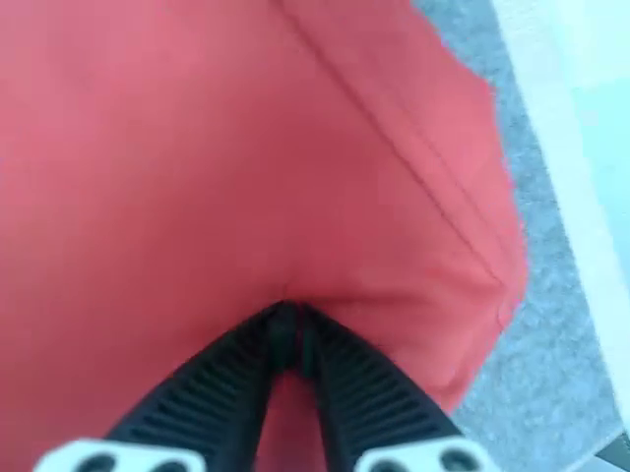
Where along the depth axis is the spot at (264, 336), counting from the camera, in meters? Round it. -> 0.11
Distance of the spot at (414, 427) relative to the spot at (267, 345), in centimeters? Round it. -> 4
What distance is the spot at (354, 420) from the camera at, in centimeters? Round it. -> 9
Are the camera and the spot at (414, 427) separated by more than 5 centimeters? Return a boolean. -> True
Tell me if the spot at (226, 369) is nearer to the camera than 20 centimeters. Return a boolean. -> True
